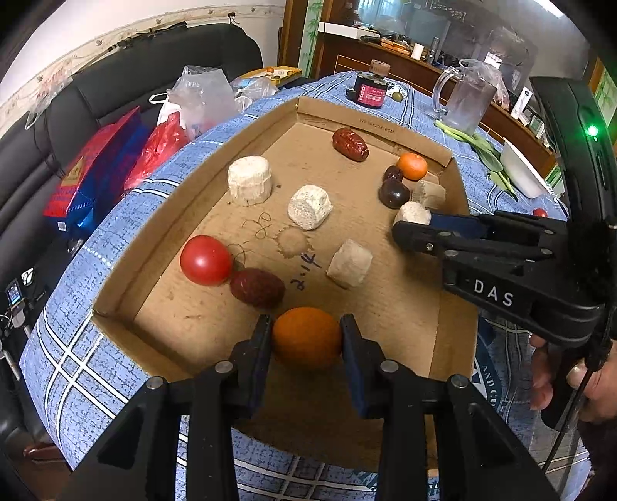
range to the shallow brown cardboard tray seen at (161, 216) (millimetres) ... 128
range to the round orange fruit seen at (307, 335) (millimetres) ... 102
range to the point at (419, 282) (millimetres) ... 163
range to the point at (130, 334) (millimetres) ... 102
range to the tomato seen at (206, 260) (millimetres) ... 122
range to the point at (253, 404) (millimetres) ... 64
